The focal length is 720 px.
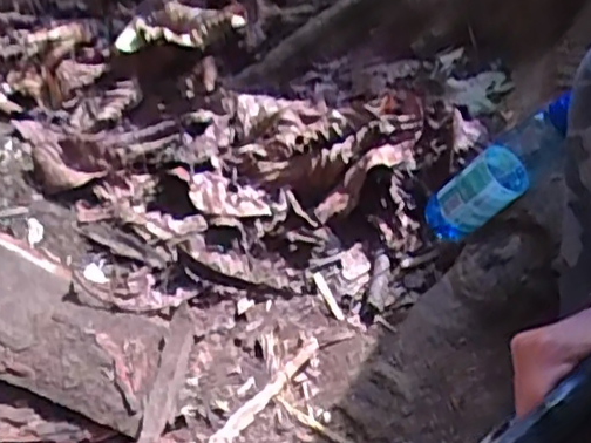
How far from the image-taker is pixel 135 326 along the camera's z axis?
2.442ft

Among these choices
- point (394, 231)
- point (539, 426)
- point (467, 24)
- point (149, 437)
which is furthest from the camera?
point (467, 24)

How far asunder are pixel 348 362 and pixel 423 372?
0.240 feet

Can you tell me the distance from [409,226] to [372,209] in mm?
51

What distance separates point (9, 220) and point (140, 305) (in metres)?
0.230

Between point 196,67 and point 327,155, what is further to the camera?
point 196,67

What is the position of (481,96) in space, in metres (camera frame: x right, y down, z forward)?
(0.257, -0.173, 0.998)

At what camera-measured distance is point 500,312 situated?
71.3 cm

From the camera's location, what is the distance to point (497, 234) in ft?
2.495

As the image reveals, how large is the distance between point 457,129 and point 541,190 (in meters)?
0.155

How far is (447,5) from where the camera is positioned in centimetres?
107.3

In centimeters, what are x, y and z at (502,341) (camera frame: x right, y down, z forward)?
(20.1, 11.6, 69.8)

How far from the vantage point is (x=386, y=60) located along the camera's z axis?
1037 mm

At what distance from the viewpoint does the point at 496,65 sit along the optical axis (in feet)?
3.309

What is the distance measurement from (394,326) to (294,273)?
0.417ft

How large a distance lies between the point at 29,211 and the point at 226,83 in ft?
1.115

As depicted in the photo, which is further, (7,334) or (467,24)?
(467,24)

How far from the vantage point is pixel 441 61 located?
1.053 m

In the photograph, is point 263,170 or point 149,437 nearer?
point 149,437

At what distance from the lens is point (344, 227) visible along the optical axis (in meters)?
0.855

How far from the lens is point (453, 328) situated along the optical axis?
705 mm

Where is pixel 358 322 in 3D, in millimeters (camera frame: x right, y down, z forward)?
(66, 107, 758)

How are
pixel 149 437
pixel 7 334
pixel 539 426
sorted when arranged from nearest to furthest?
pixel 539 426 → pixel 149 437 → pixel 7 334
